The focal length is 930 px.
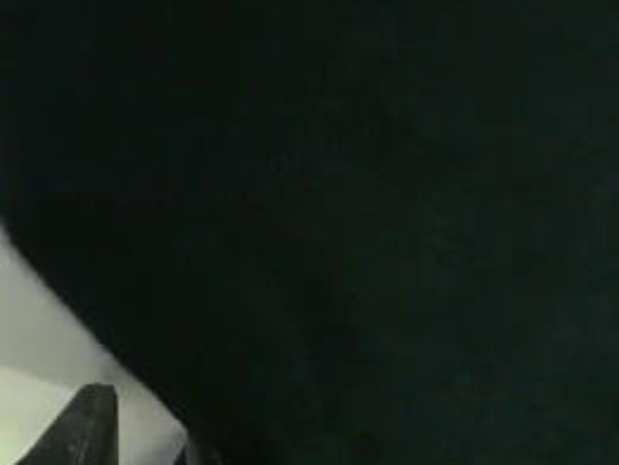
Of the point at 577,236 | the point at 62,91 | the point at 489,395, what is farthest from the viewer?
the point at 489,395

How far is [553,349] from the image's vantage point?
167 millimetres

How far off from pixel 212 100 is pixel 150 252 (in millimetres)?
29

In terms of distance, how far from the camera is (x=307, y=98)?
5.17 inches

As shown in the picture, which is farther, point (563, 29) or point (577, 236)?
point (577, 236)

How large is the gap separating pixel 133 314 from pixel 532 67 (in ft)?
0.23

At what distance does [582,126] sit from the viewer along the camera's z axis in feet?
0.45

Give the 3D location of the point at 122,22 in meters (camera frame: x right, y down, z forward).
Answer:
(-0.024, -0.027, 0.117)

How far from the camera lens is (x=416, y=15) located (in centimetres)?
12.4

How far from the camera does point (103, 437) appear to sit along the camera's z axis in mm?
115

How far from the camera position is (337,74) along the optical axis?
0.13 meters

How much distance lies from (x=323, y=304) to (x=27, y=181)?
0.185ft

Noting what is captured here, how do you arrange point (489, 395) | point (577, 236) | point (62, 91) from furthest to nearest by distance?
point (489, 395)
point (577, 236)
point (62, 91)

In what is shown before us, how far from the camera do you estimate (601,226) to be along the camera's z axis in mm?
150

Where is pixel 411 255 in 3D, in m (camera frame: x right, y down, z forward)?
(0.016, 0.004, 0.152)

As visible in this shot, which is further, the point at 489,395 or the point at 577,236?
the point at 489,395

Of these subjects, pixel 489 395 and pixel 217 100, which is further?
pixel 489 395

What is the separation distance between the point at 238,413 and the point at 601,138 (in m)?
0.08

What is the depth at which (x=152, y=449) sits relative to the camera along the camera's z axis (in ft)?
0.56

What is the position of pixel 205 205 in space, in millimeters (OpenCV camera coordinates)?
(-16, -4, 141)

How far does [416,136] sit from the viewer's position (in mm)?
138

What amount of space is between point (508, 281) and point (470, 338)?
0.01 metres

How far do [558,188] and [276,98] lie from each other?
0.04 metres
